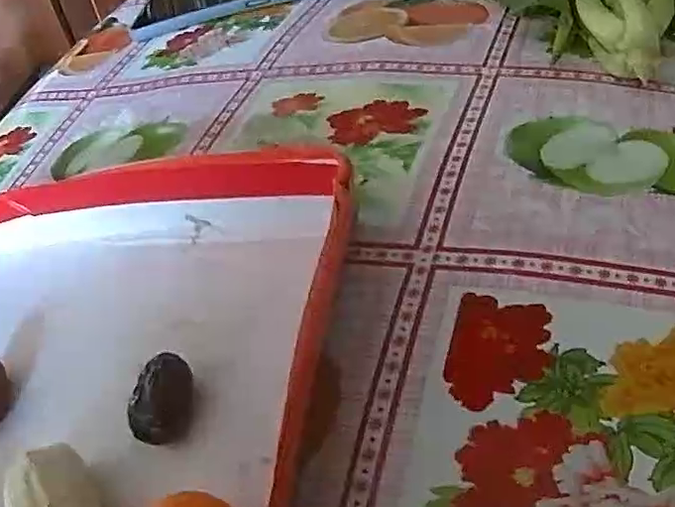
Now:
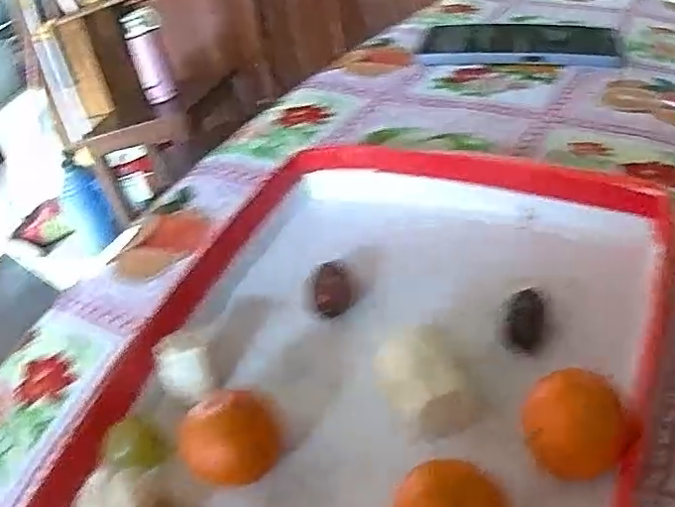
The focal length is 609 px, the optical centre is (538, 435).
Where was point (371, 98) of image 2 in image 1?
[78, 100]
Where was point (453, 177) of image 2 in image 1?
[109, 199]
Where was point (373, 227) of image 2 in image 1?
[43, 285]
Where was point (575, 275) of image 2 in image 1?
[241, 302]
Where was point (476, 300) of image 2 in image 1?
[126, 369]
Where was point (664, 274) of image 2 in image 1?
[313, 300]
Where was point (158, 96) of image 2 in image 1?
out of view
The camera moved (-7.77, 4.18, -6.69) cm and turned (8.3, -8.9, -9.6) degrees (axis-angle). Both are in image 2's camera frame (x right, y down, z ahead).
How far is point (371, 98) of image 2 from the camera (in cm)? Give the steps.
Same point in image 1: (78, 100)
Lens distortion: too large to triangulate
Estimated depth ≈ 37.3 cm
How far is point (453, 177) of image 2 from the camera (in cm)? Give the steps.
Same point in image 1: (109, 199)
Lens distortion: too large to triangulate
Estimated depth ≈ 28.2 cm
